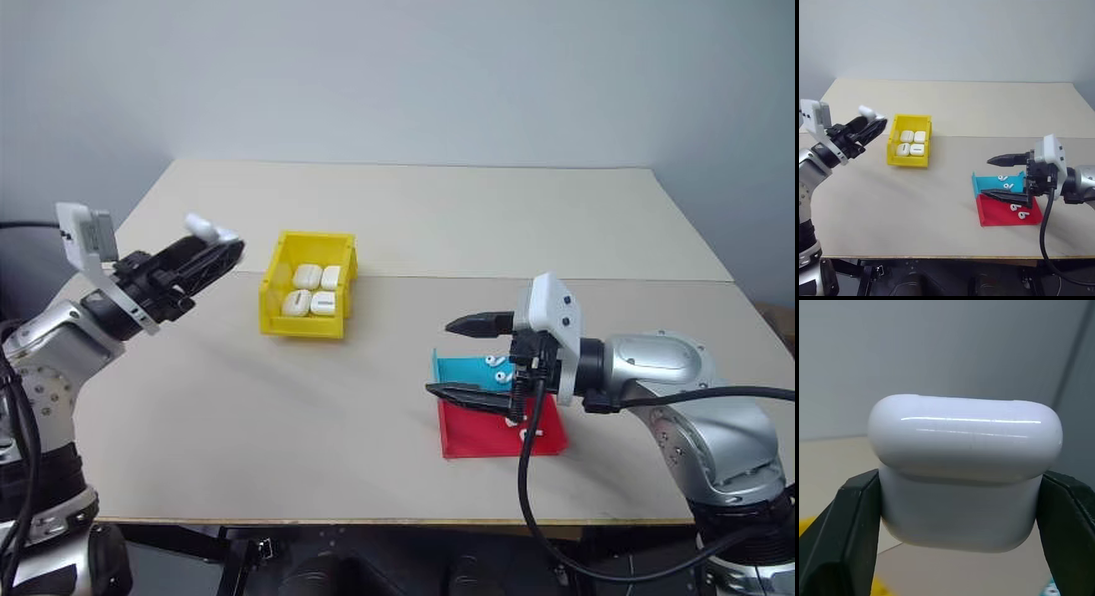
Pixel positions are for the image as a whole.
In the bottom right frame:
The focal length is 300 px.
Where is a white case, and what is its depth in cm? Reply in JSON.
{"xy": [965, 473], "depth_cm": 7.9}
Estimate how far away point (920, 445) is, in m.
0.07
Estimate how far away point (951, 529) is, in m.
0.09
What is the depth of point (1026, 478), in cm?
7.9
